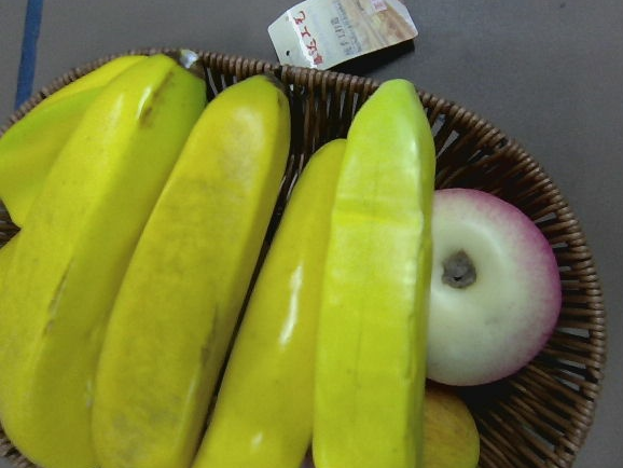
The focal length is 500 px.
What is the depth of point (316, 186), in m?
0.187
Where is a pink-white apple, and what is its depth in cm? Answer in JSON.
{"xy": [494, 305], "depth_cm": 17.7}
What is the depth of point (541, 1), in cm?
25.6
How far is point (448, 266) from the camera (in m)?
0.183
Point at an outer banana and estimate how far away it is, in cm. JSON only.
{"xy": [188, 278], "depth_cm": 16.4}
